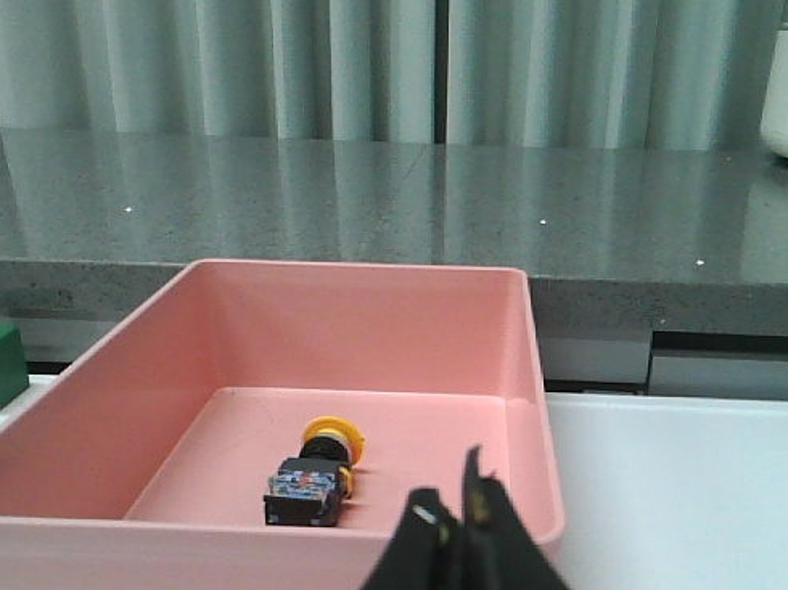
(1) To line the hand up with the pink bin seen at (121, 581), how far left or right, and how far up or down?
Solution: 12.1 centimetres left, 11.7 centimetres down.
(2) Forward gap along the approach axis between gripper tips and the pink bin seen at (121, 581)?
Solution: 14.1 centimetres.
